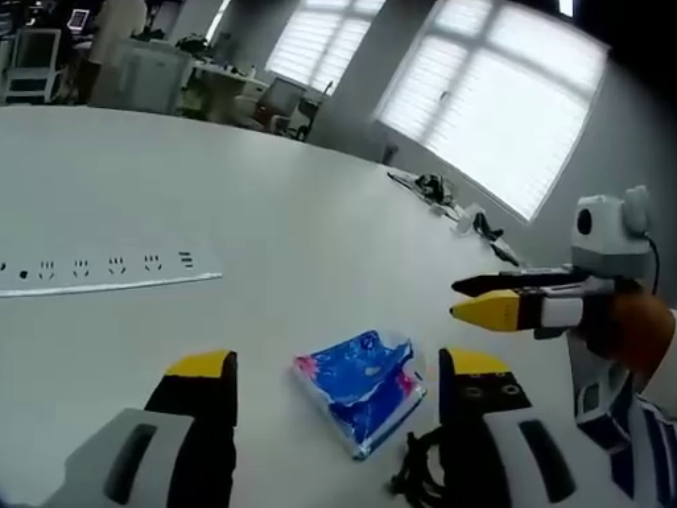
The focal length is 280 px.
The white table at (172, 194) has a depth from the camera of 35.8 cm.
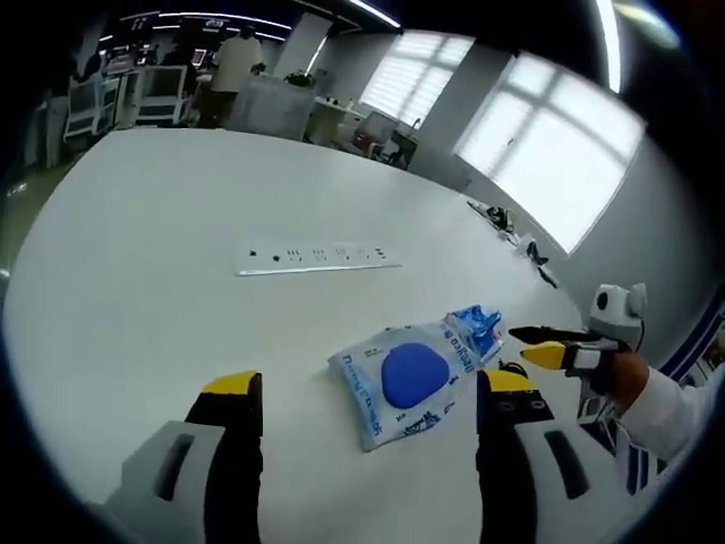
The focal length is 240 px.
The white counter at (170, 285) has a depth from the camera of 20.2 cm.
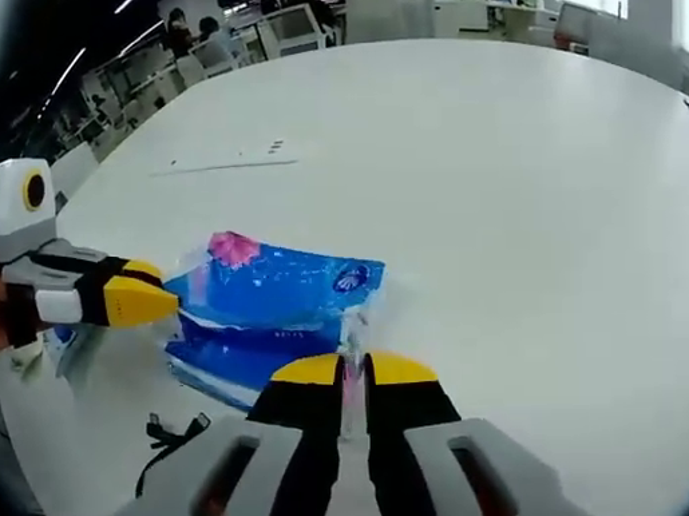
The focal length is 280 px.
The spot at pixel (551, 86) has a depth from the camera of 30.6 cm.
